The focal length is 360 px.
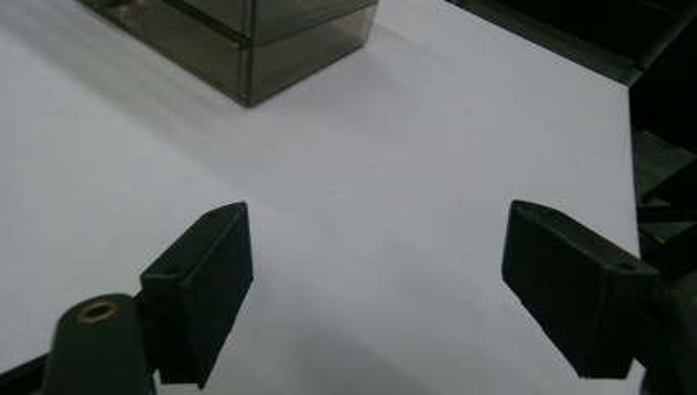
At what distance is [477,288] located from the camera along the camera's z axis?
0.505 ft

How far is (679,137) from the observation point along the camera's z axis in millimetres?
1935

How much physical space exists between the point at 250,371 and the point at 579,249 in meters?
0.098

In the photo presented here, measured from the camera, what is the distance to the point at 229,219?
0.276ft

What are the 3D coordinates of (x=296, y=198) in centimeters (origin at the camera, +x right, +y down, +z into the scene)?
(-2.3, 0.1, 16.3)

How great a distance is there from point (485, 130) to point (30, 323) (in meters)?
0.247

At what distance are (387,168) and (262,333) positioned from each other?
106mm

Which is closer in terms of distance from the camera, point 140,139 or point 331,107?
point 140,139

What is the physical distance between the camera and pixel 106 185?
143 millimetres

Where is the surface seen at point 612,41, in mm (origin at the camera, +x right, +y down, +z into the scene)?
(1170, -686, 1569)

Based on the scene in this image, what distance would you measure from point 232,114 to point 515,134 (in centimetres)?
18.8

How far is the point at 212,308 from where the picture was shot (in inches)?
2.85

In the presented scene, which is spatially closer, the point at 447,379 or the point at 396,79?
the point at 447,379

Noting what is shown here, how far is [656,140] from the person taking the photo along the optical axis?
2005 mm

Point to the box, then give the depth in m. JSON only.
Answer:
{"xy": [249, 37], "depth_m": 0.168}

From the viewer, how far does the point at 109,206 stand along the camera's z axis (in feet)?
0.450

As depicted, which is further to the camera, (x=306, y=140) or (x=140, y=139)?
(x=306, y=140)

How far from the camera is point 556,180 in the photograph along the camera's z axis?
223 mm
